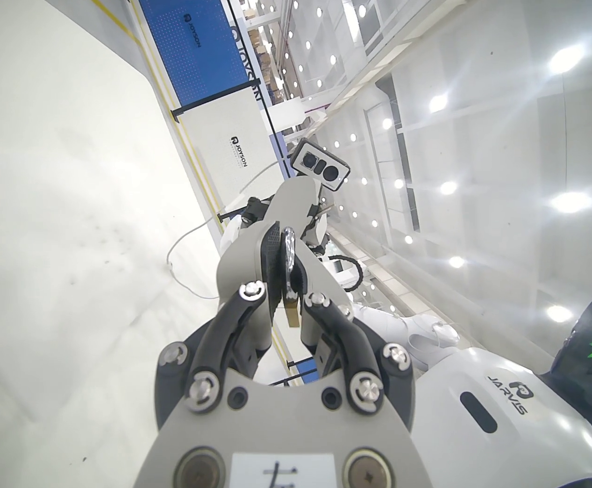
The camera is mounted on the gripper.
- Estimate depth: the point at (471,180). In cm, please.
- 566.3 centimeters or so.
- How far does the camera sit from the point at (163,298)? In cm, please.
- Somewhere near 33.5 centimeters.
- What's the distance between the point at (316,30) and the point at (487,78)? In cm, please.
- My estimate is 629.8 centimeters.
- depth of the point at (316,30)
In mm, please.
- The depth is 7788 millimeters.
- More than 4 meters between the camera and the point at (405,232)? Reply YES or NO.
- YES
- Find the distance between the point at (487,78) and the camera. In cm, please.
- Estimated at 460.9 centimeters.
